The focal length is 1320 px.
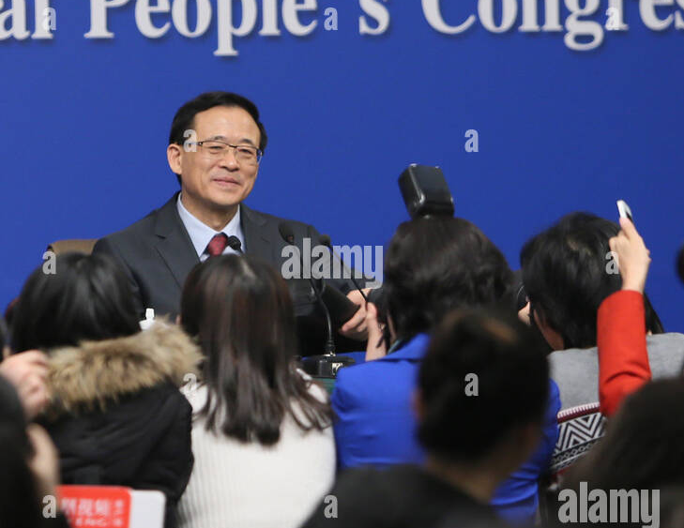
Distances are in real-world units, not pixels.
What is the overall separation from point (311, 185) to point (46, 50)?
110 centimetres

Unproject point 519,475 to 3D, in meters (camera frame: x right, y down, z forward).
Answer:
(0.29, 0.34, 2.14)

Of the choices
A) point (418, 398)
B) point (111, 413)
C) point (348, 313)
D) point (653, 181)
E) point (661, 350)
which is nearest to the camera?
point (418, 398)

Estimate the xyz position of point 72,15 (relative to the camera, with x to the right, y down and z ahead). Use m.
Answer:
(-1.00, -0.92, 4.93)

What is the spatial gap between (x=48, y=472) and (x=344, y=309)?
6.11 ft

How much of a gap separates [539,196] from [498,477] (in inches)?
142

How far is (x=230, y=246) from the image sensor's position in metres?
3.54

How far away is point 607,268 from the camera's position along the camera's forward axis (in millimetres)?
2387

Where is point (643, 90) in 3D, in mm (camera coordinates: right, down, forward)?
(1112, -640, 4919)

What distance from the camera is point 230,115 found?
382cm

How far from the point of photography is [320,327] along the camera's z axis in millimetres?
3365

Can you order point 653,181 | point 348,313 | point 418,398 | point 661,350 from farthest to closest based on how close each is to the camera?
point 653,181 → point 348,313 → point 661,350 → point 418,398

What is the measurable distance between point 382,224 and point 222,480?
9.85ft

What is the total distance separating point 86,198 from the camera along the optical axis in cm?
495

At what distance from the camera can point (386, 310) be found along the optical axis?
229 centimetres

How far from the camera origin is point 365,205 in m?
4.97

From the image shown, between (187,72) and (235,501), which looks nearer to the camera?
(235,501)

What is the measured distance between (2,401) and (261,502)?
2.54 ft

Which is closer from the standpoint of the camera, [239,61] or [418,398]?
[418,398]

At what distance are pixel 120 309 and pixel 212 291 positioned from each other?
0.18 meters

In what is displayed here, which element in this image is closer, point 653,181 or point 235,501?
point 235,501

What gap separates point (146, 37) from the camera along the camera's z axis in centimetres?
493

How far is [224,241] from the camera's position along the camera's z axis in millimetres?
3568
